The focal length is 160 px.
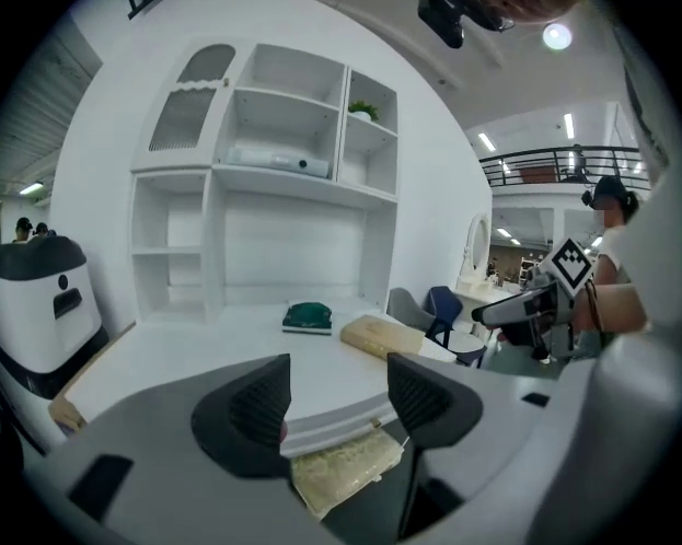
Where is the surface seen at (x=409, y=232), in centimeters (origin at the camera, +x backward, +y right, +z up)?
(-106.3, 47.1, 27.4)

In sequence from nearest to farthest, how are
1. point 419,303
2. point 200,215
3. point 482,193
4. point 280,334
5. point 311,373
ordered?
1. point 311,373
2. point 280,334
3. point 200,215
4. point 419,303
5. point 482,193

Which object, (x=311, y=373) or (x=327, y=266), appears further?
(x=327, y=266)

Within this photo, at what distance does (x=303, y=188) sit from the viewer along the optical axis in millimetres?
606

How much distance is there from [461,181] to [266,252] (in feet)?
5.905

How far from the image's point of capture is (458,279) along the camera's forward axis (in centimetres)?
147.9

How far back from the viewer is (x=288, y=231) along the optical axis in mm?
748

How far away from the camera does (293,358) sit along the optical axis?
387mm

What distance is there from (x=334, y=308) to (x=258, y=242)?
461 mm

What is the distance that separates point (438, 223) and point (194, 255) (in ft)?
5.196

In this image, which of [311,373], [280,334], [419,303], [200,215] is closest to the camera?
[311,373]

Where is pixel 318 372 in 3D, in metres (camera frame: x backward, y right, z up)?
(-0.348, -0.053, -0.234)

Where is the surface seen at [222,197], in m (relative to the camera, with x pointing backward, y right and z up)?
(-0.541, -0.470, 0.300)

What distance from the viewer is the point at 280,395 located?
77 mm

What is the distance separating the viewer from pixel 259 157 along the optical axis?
16.68 inches

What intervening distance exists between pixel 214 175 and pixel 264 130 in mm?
407

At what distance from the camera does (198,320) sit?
1.540 feet

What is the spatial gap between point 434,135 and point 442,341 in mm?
1692

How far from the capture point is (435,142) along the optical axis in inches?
41.43

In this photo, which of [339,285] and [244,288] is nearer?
[244,288]

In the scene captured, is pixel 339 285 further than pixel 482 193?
No

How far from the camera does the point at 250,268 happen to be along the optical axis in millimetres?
703

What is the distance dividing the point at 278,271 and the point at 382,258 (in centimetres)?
50.2
